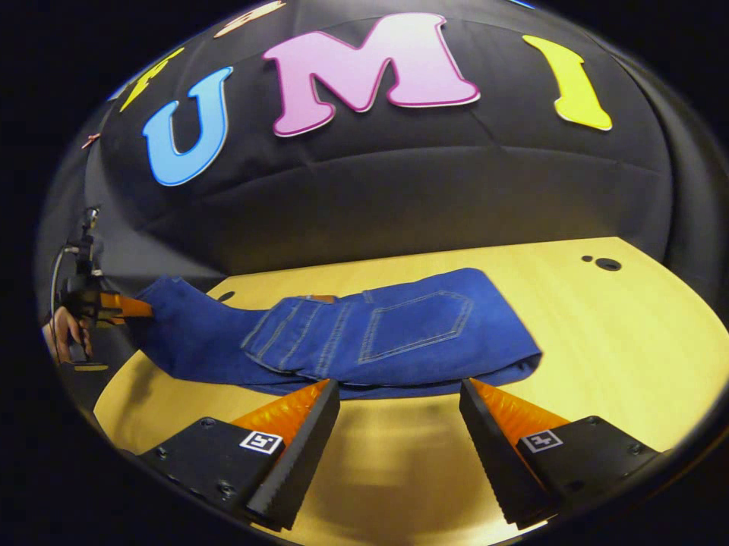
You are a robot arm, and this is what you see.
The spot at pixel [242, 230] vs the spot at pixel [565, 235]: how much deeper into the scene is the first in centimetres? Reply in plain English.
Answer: The extra depth of the spot at pixel [242, 230] over the spot at pixel [565, 235] is 14.9 cm.
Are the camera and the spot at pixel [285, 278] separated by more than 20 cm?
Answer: Yes.
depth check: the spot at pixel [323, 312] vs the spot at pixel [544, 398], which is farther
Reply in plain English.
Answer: Seen from the camera, of the spot at pixel [323, 312] and the spot at pixel [544, 398] the further one is the spot at pixel [323, 312].
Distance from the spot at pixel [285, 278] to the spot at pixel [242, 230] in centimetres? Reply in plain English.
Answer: The real-world distance between the spot at pixel [242, 230] and the spot at pixel [285, 278] is approximately 17.0 cm.
